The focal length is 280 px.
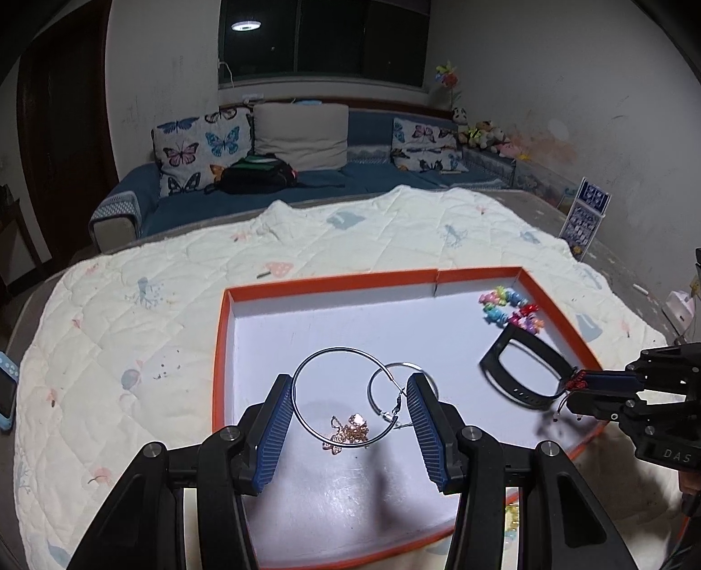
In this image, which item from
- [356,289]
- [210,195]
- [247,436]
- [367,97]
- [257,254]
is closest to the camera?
[247,436]

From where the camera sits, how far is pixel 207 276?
257mm

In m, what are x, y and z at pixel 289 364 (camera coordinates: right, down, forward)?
(-0.043, 0.056, 0.186)

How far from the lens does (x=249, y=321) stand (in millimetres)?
212

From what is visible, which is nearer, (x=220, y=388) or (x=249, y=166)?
(x=220, y=388)

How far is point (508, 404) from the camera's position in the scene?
0.170 m

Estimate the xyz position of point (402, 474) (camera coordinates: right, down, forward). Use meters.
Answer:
(0.031, 0.109, 0.132)

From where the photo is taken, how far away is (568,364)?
0.586 feet

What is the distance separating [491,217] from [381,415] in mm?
389

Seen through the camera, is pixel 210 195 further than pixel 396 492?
Yes

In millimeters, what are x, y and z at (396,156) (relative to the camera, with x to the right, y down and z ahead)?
(335, -953, 1870)

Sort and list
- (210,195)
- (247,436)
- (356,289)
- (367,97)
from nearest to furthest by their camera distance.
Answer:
(247,436) → (356,289) → (210,195) → (367,97)

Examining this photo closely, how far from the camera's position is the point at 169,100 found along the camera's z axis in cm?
118.9

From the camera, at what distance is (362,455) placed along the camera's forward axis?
0.462 feet

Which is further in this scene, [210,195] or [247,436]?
[210,195]

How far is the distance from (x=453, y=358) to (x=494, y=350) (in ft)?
0.110

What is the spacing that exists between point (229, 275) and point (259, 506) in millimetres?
211

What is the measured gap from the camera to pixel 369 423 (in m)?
0.157

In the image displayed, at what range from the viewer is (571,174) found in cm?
137.3

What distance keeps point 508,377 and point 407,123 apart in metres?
2.109

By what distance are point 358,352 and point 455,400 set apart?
3.14 inches

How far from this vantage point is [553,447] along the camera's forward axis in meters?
0.057

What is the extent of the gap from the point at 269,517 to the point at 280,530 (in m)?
0.010
